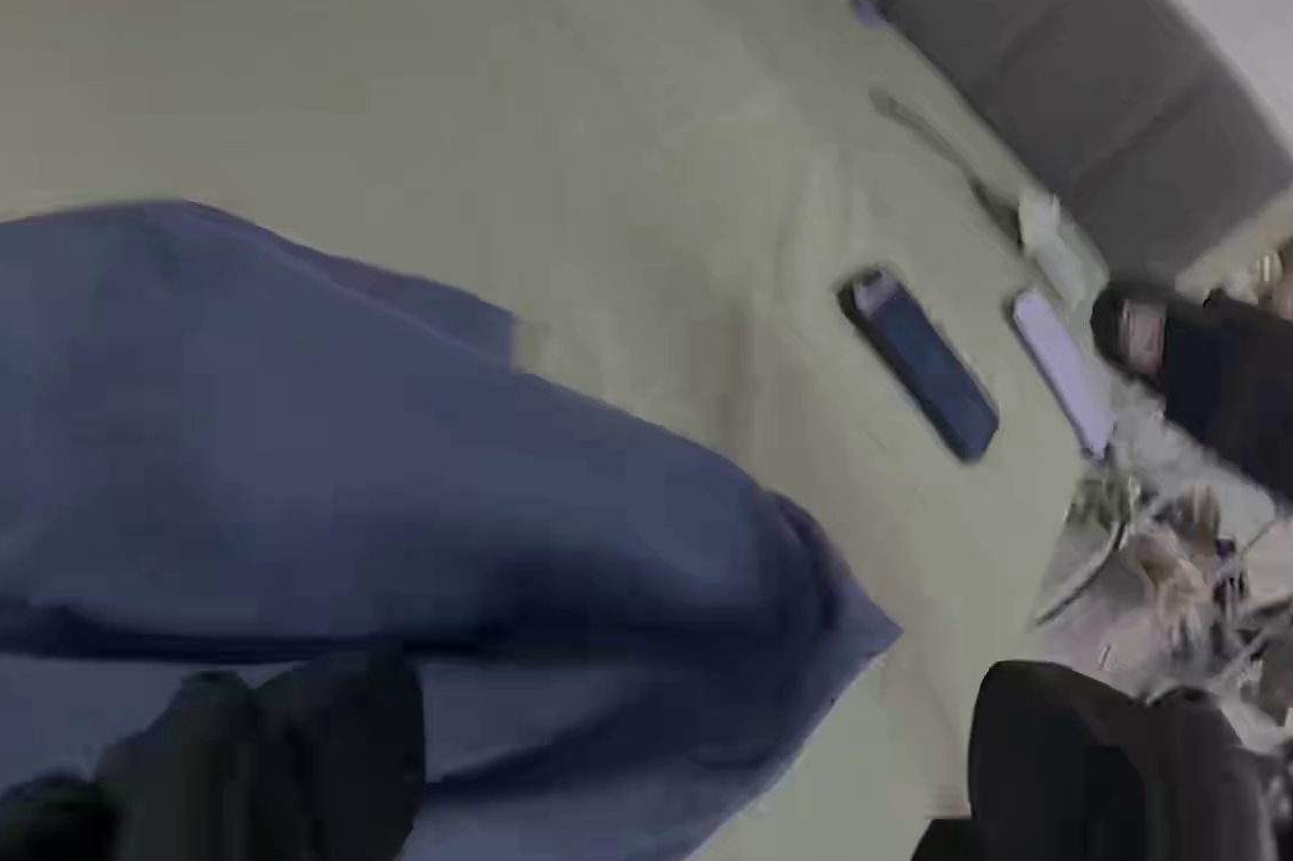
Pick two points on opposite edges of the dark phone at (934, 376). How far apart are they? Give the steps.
True size ≈ 14.7 cm
Opposite edges: (856, 275), (987, 444)
Size in pixels = √((987 - 856)² + (444 - 275)²) = 214 px
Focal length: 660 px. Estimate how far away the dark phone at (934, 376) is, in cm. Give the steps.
Distance = focal length · true size / size in pixels = 660 · 14.7 / 214 = 45.3 cm
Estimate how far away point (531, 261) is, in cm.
30.2
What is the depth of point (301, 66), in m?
0.282
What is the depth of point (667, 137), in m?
0.404
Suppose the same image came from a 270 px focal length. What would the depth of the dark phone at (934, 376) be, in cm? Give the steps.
Distance = focal length · true size / size in pixels = 270 · 14.7 / 214 = 18.5 cm
